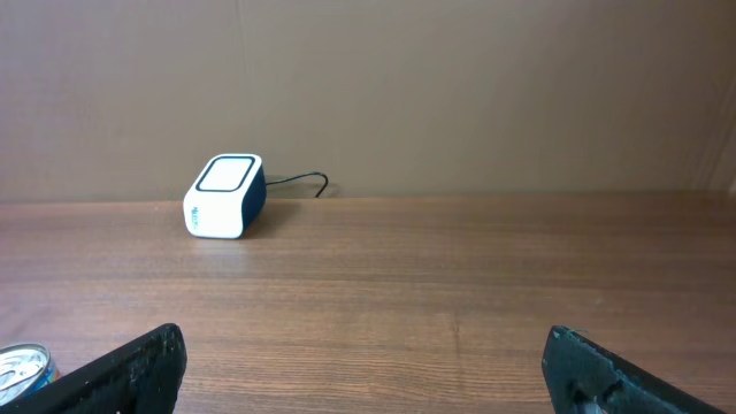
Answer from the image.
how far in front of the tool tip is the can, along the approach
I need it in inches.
5.3 inches

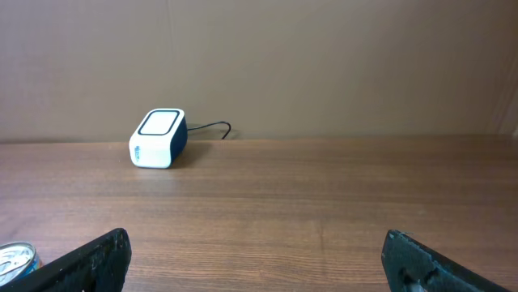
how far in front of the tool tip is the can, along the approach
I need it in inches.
5.3 inches

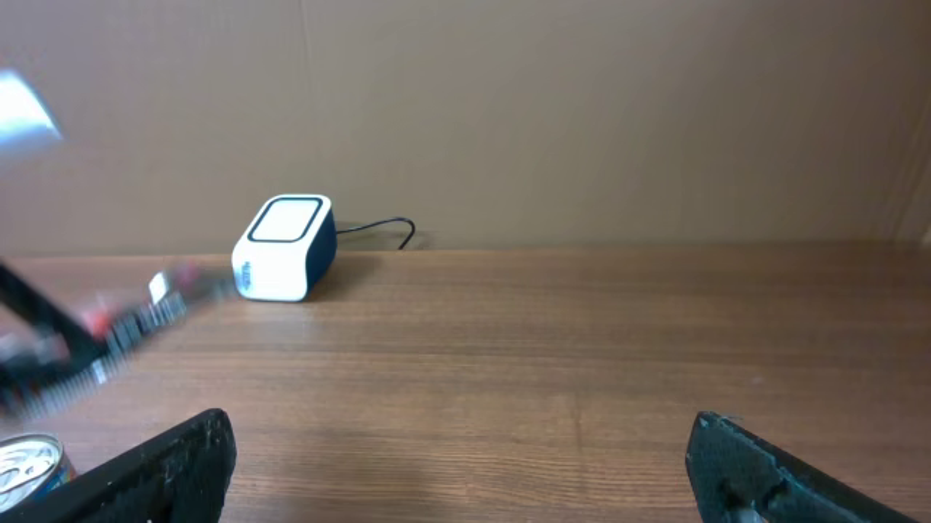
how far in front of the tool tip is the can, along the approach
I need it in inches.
5.3 inches

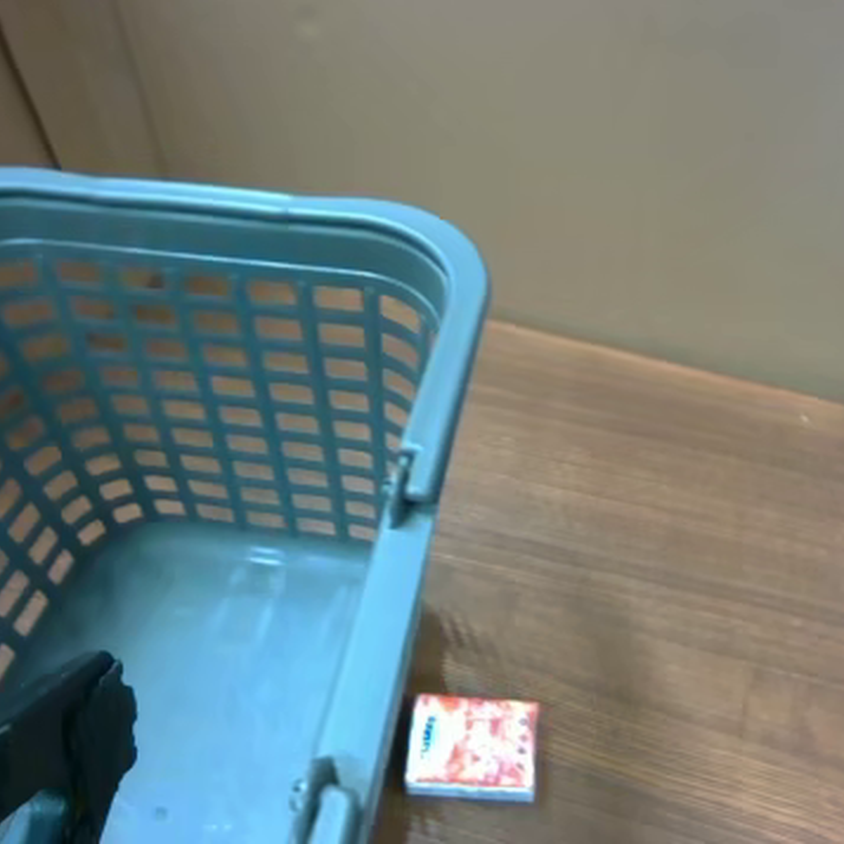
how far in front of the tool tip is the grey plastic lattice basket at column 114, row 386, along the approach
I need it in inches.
13.3 inches

